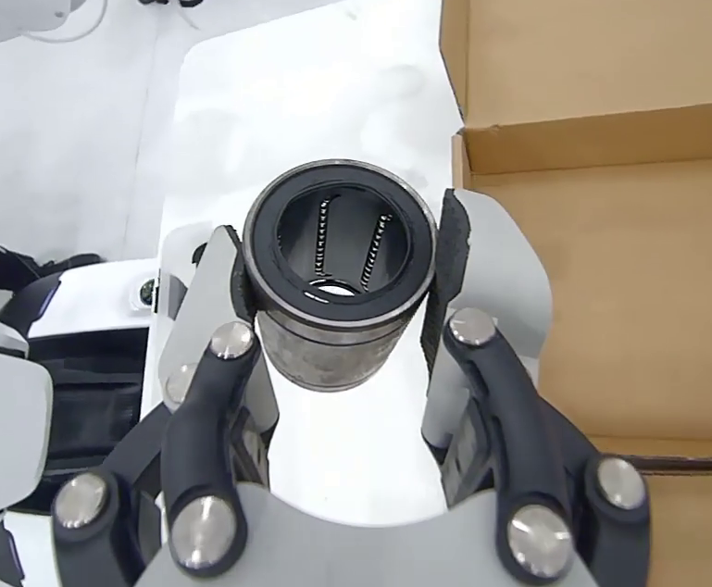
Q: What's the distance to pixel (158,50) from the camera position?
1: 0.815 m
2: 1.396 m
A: 2
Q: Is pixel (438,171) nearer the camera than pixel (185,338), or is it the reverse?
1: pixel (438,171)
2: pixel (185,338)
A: 2
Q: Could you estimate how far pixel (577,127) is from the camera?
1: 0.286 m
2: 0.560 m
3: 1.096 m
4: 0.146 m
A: 1
